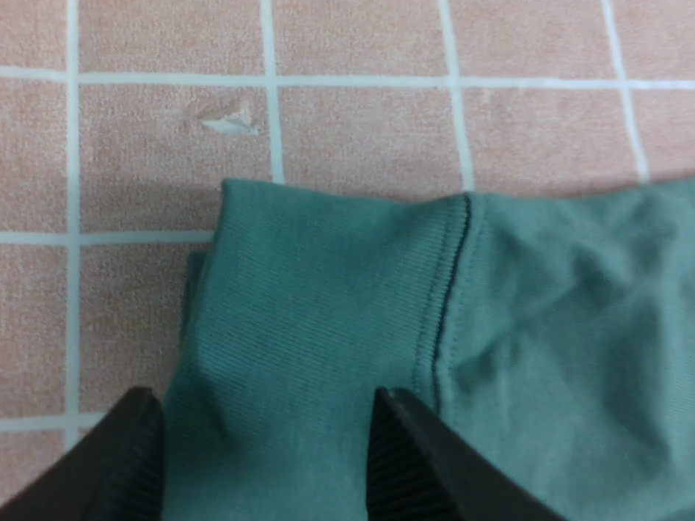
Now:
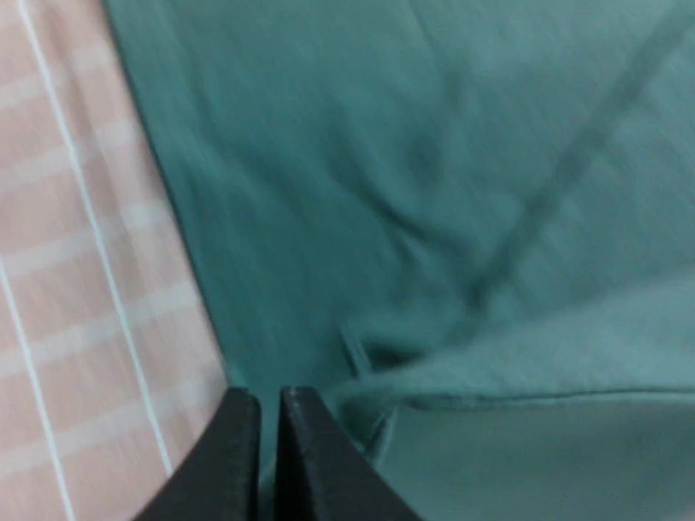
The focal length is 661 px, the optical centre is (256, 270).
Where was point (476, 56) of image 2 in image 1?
out of view
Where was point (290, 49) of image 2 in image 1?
out of view
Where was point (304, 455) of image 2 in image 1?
on the gripper
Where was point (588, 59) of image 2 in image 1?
out of view
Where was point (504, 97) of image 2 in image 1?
out of view
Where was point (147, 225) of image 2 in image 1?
out of view
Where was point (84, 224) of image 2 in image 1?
out of view
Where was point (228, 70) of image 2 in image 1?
out of view
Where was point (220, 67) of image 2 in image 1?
out of view
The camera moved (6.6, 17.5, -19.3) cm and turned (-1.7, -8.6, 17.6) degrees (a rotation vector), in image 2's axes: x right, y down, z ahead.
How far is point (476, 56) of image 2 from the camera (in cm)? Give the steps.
Same point in image 1: out of view, so can't triangulate
Depth by eye: about 31.0 cm
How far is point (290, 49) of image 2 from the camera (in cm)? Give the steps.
Same point in image 1: out of view, so can't triangulate
Depth by eye: about 31.8 cm
